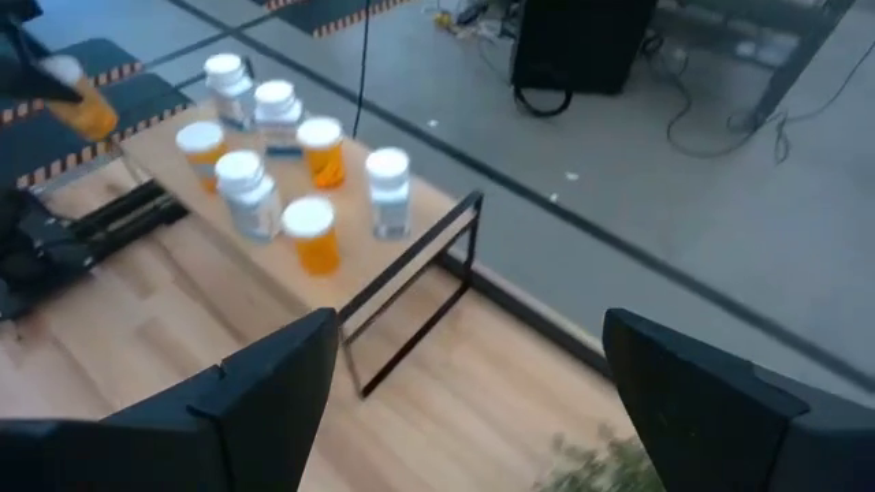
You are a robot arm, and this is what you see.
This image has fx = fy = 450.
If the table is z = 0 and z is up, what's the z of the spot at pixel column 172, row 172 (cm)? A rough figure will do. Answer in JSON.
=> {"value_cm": 14}
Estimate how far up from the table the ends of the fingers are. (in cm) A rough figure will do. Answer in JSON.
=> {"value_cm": 41}
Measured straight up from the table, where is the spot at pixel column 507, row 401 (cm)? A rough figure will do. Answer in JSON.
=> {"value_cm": 0}
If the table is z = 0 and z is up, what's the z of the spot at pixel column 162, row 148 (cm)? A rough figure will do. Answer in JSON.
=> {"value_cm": 14}
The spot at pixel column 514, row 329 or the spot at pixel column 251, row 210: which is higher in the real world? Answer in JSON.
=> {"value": "spot at pixel column 251, row 210"}
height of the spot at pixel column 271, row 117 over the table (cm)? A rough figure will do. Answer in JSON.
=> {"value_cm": 20}
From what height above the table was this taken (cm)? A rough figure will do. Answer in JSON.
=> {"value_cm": 51}
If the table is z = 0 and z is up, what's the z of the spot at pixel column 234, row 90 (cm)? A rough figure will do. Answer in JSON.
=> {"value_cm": 20}
